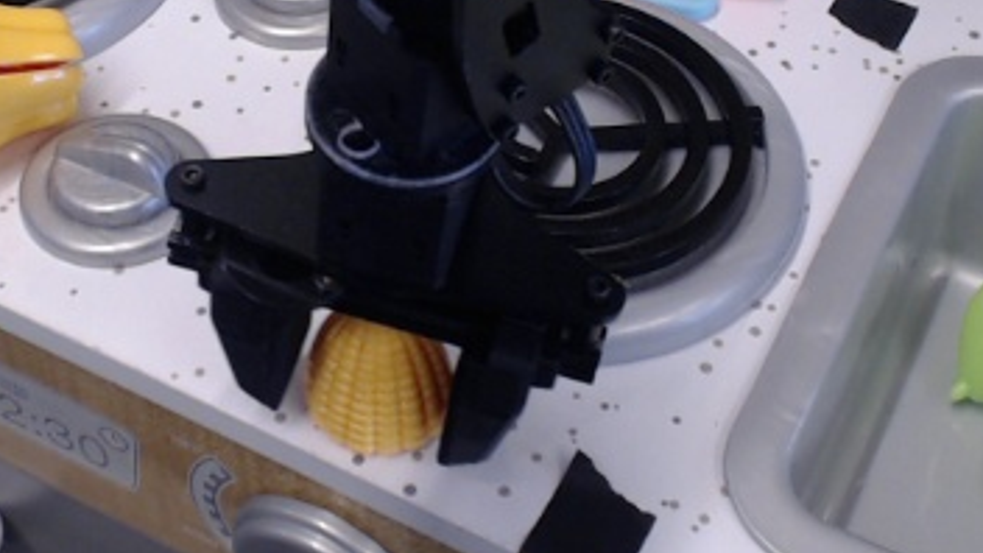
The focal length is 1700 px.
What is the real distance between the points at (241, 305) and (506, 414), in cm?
6.4
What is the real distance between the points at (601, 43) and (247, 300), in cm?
10.5
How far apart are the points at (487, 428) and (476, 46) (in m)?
0.131
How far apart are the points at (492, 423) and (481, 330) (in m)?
0.025
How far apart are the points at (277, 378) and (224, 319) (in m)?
0.033
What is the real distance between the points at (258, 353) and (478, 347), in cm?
5.3
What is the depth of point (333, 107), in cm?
32.8
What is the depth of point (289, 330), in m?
0.405
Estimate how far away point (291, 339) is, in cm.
41.3
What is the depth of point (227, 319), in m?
0.380
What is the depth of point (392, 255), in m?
0.350
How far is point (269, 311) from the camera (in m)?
0.373
